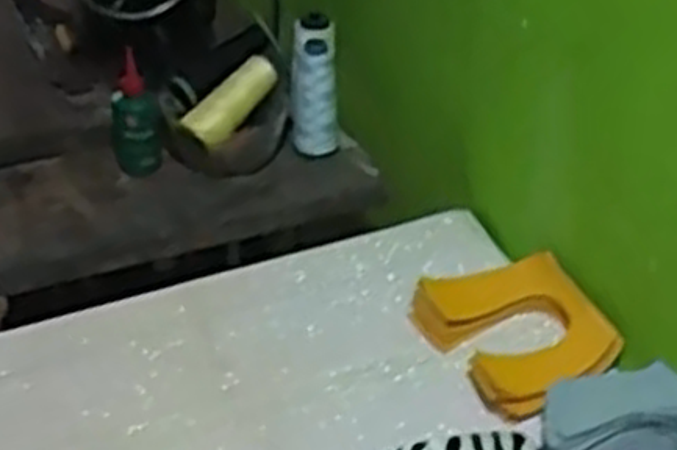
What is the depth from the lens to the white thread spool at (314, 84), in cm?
111.0
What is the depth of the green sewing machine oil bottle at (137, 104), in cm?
106.0
